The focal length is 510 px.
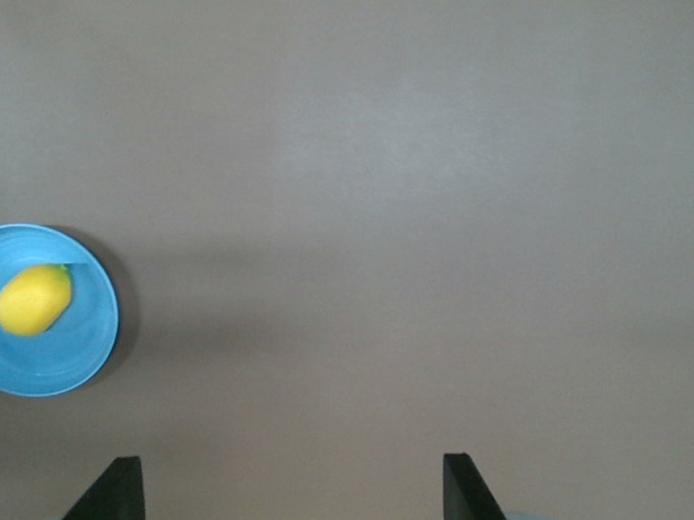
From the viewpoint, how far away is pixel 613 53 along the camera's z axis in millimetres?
580

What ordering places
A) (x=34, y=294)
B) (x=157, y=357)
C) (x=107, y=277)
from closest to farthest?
(x=34, y=294), (x=107, y=277), (x=157, y=357)

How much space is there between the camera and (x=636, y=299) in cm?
62.4

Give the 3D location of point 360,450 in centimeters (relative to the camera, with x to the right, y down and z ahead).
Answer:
(1.6, 23.9, 63.0)

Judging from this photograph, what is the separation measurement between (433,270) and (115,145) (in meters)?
0.388

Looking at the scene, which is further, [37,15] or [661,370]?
[661,370]

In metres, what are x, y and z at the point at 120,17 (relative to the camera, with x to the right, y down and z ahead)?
(-0.243, -0.260, 0.542)

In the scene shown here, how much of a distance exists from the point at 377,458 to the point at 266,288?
10.07 inches

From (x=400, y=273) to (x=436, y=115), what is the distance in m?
0.182

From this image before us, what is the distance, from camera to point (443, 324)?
612 mm

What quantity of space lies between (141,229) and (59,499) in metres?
0.362

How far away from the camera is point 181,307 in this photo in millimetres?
590

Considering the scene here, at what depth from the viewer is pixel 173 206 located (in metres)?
0.573

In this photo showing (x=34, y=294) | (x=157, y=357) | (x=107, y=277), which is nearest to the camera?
(x=34, y=294)

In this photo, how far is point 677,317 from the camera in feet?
2.068

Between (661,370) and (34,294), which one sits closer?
(34,294)

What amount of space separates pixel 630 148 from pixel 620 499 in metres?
0.447

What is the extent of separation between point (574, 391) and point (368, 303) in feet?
0.932

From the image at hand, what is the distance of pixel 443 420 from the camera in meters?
0.630

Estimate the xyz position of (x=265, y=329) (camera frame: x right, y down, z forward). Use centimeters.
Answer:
(-9.7, 8.3, 60.0)

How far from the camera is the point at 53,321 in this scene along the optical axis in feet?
1.872

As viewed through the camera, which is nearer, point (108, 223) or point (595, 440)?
point (108, 223)

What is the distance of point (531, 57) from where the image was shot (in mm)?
575
